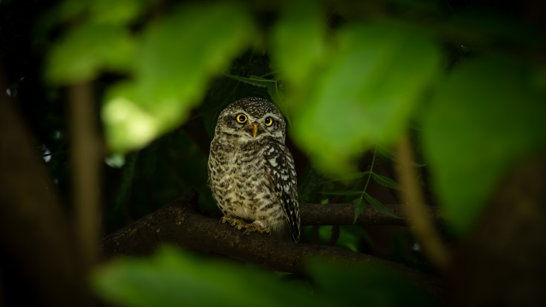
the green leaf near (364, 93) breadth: 5 cm
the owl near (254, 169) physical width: 11 cm
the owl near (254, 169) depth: 93 cm
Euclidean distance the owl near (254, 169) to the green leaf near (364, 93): 54 cm
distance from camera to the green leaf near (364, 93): 40 cm
